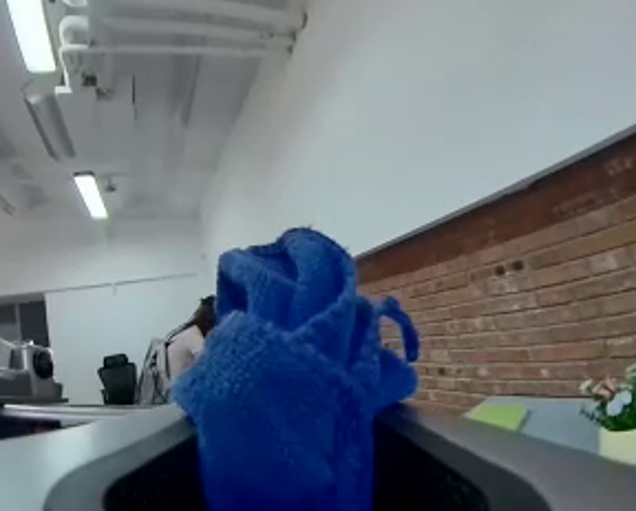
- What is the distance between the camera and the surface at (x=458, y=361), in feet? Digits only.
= 4.1
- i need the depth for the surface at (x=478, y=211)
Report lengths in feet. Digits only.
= 3.6
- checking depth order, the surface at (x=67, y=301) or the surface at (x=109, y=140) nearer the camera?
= surface at (x=109, y=140)
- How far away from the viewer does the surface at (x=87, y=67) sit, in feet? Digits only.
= 5.5
